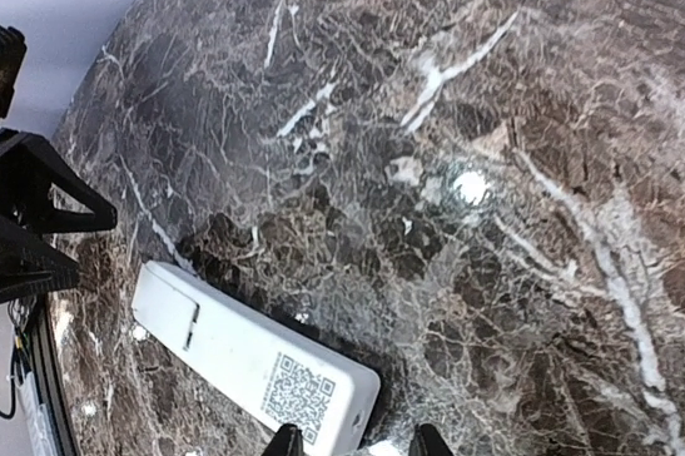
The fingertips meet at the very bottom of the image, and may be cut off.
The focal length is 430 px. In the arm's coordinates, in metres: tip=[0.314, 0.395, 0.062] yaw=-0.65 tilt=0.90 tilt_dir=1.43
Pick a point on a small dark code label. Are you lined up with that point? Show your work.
Small dark code label: pixel (296, 395)
Going straight down, the gripper lands at: (438, 415)
Offset right in the picture: about -0.045 m
Offset up in the picture: about 0.007 m
Picture right, in the arm's axes = (cos(yaw), sin(yaw)) = (cos(-0.65), sin(-0.65)) = (0.796, -0.605)
Picture up, in the arm's axes = (-sin(yaw), cos(yaw)) = (0.605, 0.796)
Move = offset right * picture right + offset up * picture up = -0.045 * (0.796, -0.605) + 0.007 * (0.605, 0.796) = (-0.032, 0.033) m
Goal = tip + move = (0.314, 0.395) + (-0.032, 0.033) = (0.282, 0.428) m
Length of the move = sqrt((-0.032)^2 + 0.033^2) = 0.046 m
Lined up (within 0.02 m)? 0.046 >= 0.02, so no
